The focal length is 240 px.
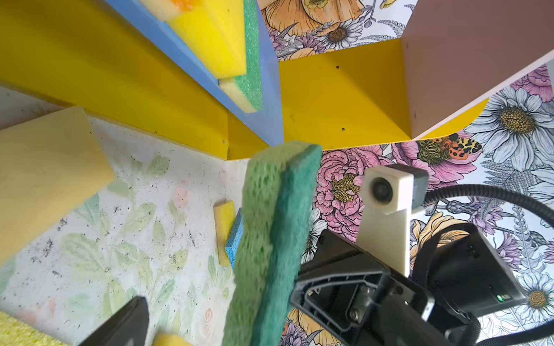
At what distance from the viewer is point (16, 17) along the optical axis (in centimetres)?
16.9

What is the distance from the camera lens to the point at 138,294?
277 millimetres

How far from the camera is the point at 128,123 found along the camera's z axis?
0.268 meters

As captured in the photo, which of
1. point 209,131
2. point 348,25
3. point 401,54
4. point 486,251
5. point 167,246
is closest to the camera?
point 486,251

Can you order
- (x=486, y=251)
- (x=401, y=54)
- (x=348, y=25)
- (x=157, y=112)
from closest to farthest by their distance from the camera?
(x=486, y=251) < (x=157, y=112) < (x=401, y=54) < (x=348, y=25)

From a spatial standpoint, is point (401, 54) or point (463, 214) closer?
point (401, 54)

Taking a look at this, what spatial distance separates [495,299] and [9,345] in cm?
36.3

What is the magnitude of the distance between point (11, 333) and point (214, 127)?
39.0 centimetres

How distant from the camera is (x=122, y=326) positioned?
7.3 centimetres

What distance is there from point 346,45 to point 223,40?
71.7 centimetres

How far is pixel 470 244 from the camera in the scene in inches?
9.02

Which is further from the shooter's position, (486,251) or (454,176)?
(454,176)

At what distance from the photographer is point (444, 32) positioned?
336 millimetres

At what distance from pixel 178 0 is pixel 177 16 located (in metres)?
0.012

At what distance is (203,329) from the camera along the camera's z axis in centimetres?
41.3

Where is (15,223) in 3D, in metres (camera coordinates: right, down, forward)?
(-0.179, 0.032, 0.155)

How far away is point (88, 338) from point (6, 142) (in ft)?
0.554

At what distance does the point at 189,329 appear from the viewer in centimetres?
37.2

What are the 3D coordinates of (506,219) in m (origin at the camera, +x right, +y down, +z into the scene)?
(0.682, 0.130, 0.747)

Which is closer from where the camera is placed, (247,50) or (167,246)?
(247,50)

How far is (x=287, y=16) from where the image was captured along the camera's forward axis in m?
0.637

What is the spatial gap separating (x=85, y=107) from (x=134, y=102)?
65 mm

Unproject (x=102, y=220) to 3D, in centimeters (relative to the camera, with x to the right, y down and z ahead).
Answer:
(-18.0, 4.6, 23.9)
